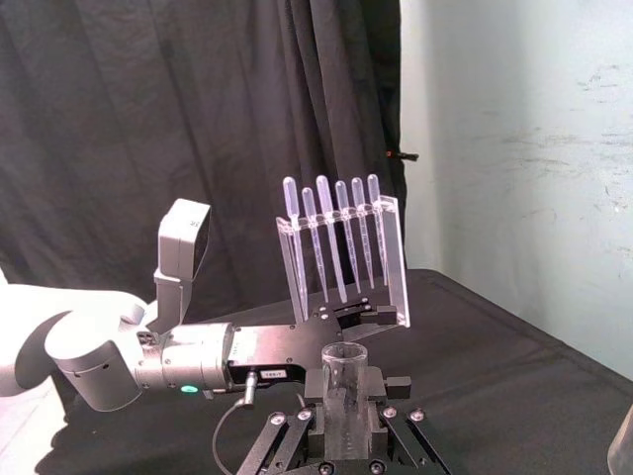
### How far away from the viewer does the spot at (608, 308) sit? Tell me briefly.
The estimated depth of the spot at (608, 308) from the camera is 73.1 cm.

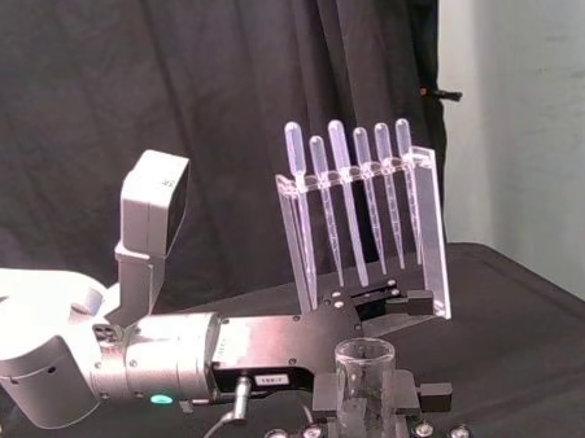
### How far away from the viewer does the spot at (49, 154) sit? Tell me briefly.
The estimated depth of the spot at (49, 154) from the camera is 118.7 cm.

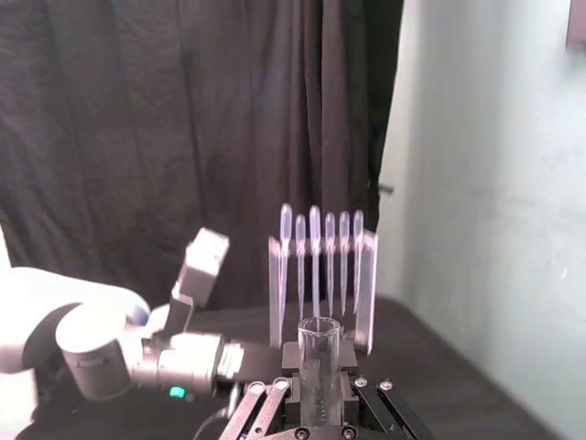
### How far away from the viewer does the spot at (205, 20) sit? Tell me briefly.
The estimated depth of the spot at (205, 20) from the camera is 105.1 cm.

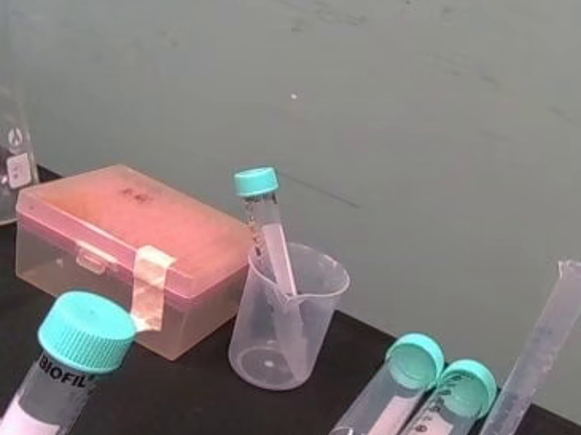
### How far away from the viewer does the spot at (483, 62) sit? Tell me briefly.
The estimated depth of the spot at (483, 62) from the camera is 62.3 cm.

